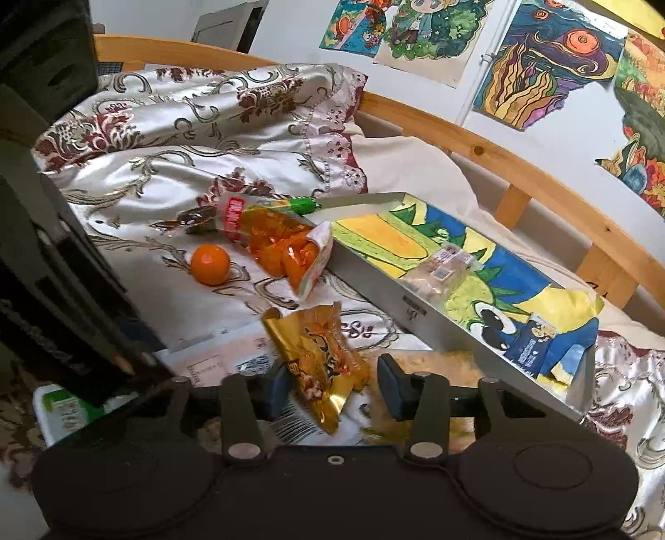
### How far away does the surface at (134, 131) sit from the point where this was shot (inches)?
11.4 inches

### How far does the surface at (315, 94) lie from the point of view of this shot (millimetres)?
523 millimetres

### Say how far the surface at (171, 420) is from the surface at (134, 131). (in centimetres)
38.4 centimetres

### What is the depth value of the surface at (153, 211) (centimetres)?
25.9 centimetres

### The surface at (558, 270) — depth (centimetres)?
39.6 centimetres

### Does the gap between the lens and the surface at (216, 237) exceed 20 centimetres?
yes

